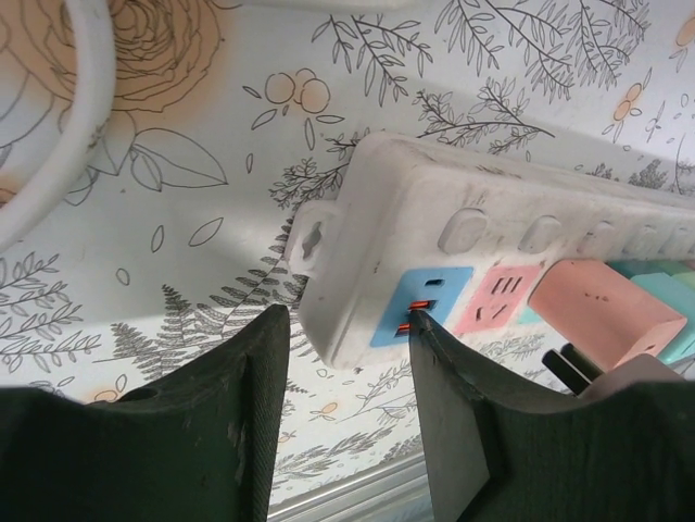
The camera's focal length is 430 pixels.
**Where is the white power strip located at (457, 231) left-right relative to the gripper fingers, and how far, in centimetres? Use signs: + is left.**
-3.4

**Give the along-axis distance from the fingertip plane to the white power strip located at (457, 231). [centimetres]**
0.9

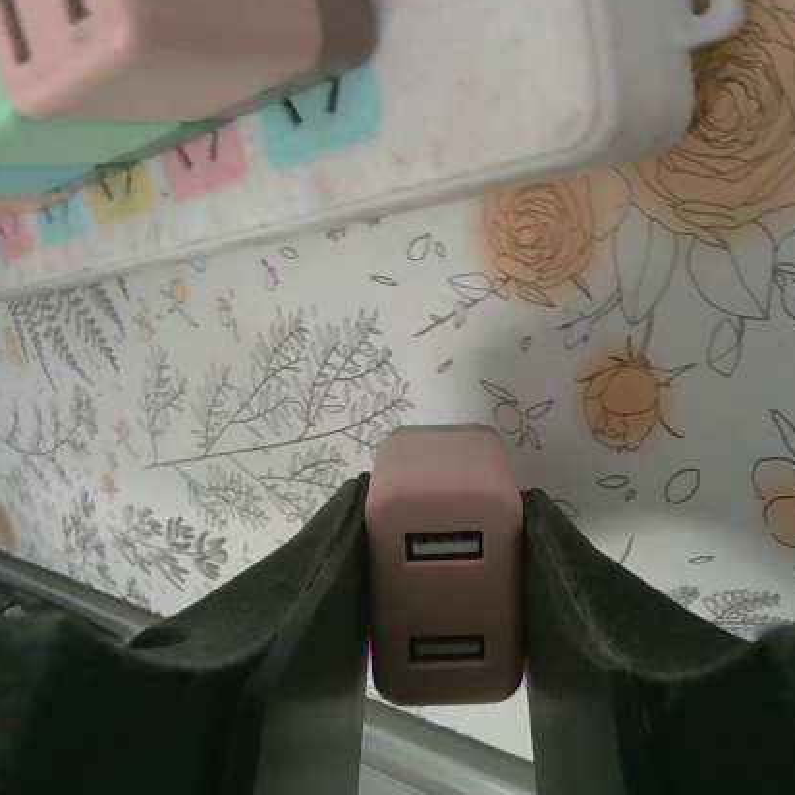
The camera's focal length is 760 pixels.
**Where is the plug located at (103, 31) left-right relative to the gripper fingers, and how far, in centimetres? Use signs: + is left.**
4.4

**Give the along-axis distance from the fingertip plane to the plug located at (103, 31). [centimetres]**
1.7

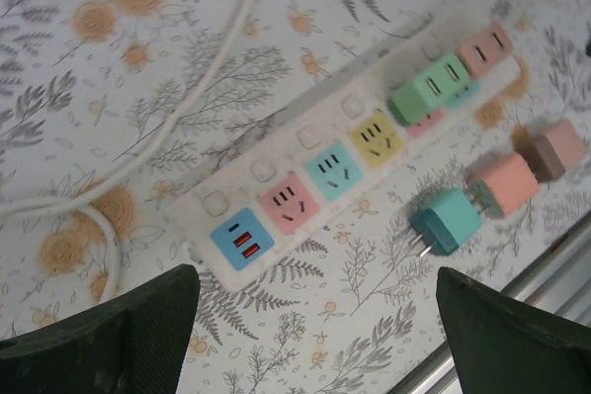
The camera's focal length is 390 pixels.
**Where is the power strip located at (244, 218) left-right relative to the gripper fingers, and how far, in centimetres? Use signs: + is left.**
5.1

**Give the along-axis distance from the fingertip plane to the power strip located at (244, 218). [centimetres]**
9.9

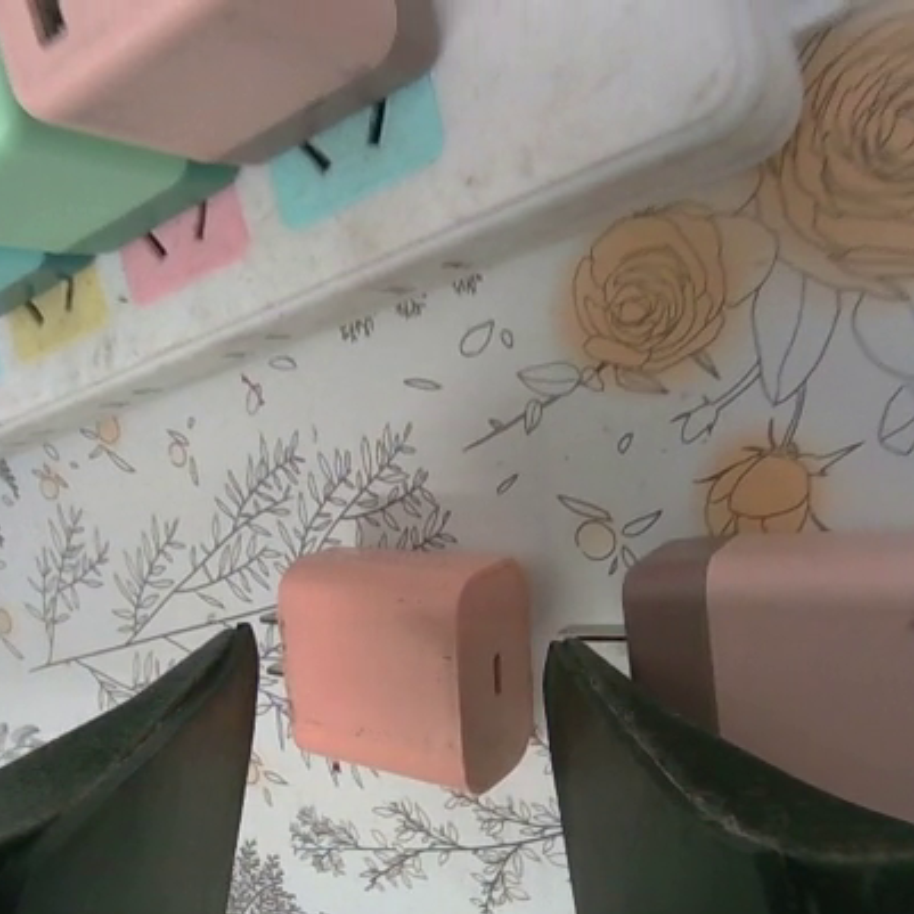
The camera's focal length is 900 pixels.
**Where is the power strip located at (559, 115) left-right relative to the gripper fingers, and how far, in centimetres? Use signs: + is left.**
-2.2

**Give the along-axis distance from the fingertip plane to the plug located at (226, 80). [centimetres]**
3.6

